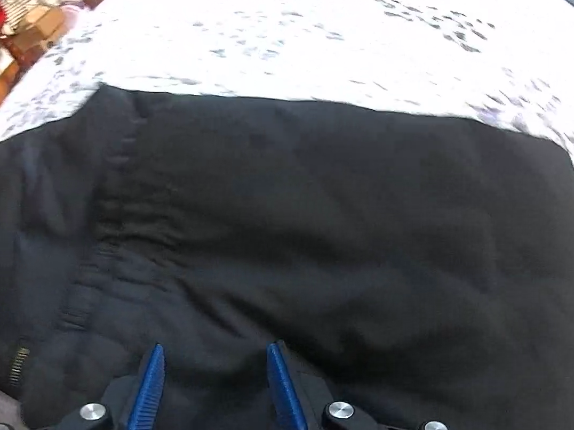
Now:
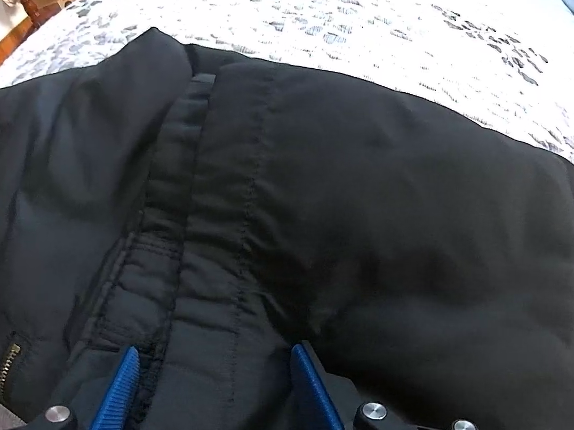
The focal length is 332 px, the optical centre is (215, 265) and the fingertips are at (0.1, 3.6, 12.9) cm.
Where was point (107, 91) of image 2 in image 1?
[72, 143]
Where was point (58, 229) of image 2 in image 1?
[47, 256]
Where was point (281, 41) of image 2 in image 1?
[223, 67]
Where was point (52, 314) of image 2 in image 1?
[45, 319]
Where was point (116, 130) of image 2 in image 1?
[83, 173]
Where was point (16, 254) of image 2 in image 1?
[20, 280]
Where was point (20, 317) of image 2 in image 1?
[25, 325]
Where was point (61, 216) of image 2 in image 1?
[49, 245]
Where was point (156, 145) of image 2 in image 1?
[109, 179]
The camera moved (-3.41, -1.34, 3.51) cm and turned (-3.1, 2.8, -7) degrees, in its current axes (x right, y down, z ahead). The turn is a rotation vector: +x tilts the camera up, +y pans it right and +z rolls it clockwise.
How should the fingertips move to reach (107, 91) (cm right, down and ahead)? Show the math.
Same point in image 1: (72, 143)
Lens distortion: too large to triangulate
Depth by eye: about 14.9 cm
Right of the camera: about -5.6 cm
Down from the camera: about -9.1 cm
From the fingertips = (right, down, depth) - fingertips = (-5.6, -9.1, 14.9) - (0.1, 3.6, 12.9) = (-5.7, -12.7, 2.0) cm
Is that point where the fingertips would close? no
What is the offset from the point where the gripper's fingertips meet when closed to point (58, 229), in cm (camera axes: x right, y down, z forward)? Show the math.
Same point in image 1: (47, 256)
Lens distortion: too large to triangulate
Depth by eye: about 14.3 cm
Right of the camera: about -7.4 cm
Down from the camera: about -1.7 cm
From the fingertips = (right, down, depth) - fingertips = (-7.4, -1.7, 14.3) - (0.1, 3.6, 12.9) = (-7.5, -5.3, 1.4) cm
Is that point where the fingertips would close? no
